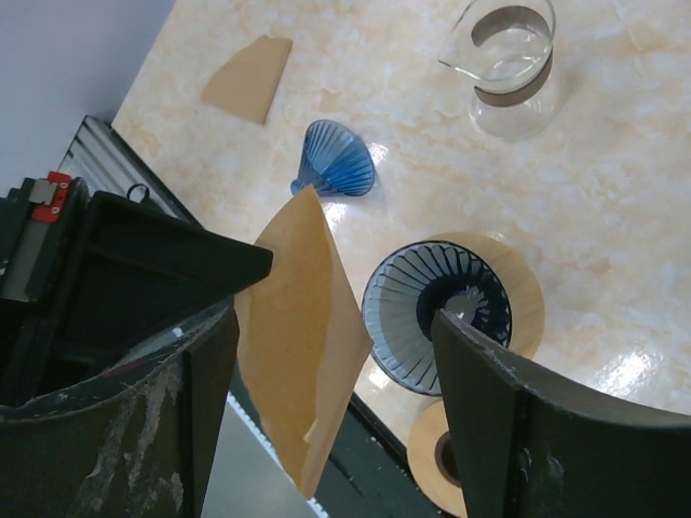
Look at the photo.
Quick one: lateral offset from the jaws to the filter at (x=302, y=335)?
Left by 16 mm.
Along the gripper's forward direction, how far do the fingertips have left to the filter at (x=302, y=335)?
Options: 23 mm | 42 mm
23 mm
